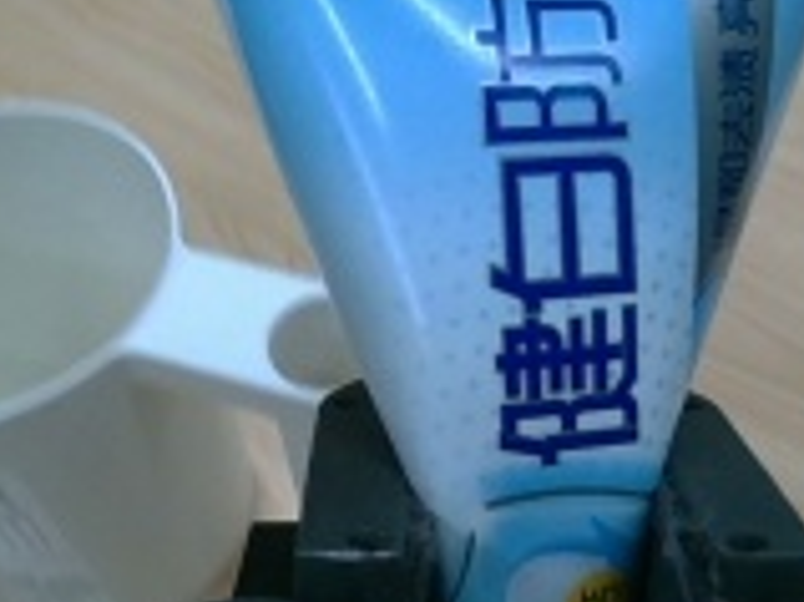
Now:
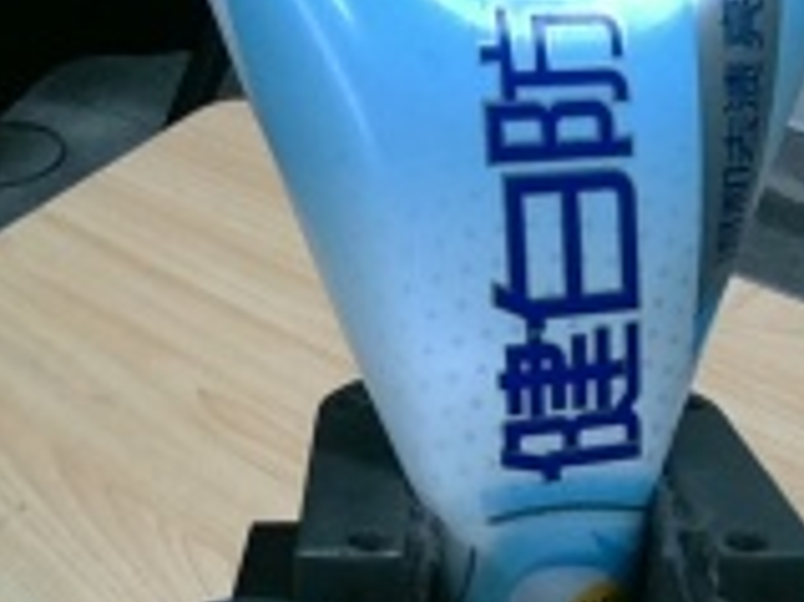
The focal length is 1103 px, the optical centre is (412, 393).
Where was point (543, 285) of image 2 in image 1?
moved
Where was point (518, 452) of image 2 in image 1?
moved
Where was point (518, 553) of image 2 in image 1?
moved
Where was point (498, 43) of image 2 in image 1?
moved
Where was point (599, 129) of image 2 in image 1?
moved
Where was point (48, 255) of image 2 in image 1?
out of view
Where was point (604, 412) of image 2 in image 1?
moved
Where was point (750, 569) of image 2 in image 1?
on the gripper
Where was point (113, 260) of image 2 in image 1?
out of view
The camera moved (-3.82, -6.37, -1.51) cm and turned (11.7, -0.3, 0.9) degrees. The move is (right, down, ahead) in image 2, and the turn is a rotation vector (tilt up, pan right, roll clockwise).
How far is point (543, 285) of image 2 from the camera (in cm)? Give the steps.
Match in image 1: it moved, so can't triangulate
Depth by eye ≈ 7.6 cm
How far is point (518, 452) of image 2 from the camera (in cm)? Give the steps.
Match in image 1: it moved, so can't triangulate
Depth by eye ≈ 8.0 cm
